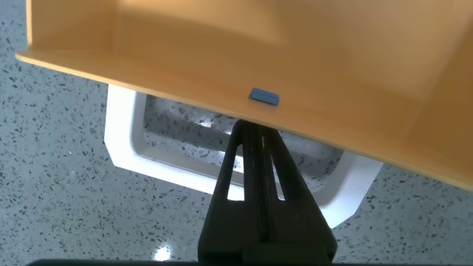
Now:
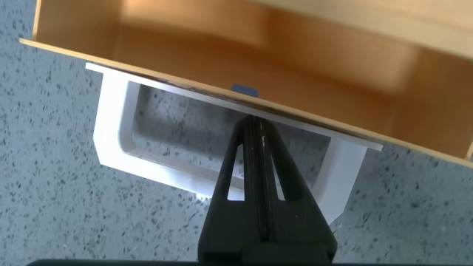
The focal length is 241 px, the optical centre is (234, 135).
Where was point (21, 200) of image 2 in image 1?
[25, 87]
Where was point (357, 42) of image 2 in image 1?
out of view
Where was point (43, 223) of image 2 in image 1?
[54, 114]
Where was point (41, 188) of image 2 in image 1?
[47, 72]
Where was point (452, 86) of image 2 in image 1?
out of view
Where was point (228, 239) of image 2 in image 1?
on the gripper
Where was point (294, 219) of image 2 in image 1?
on the gripper
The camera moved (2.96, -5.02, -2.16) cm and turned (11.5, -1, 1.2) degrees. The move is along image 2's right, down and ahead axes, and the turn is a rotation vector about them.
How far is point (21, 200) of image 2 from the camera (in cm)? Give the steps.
Match in image 1: (25, 87)
Lens distortion: small
Without the rotation = (25, 87) rotated by (-11.5, 1, -1.2) degrees = (35, 141)
Parallax in y = 141 - 200 = -59 px
Pixels from centre = 141 - 135 = 6 px
Depth = (focal length * move down - pixels from centre * move ahead) / parallax = (241 * (-5.02) - 6 * (-2.16)) / (-59) = (-1209.82 - (-12.96)) / (-59) = -1196.86 / (-59) = 20.3 cm
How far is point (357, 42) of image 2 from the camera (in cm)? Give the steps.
Match in image 1: out of view, so can't triangulate
Estimated depth ≈ 13.1 cm
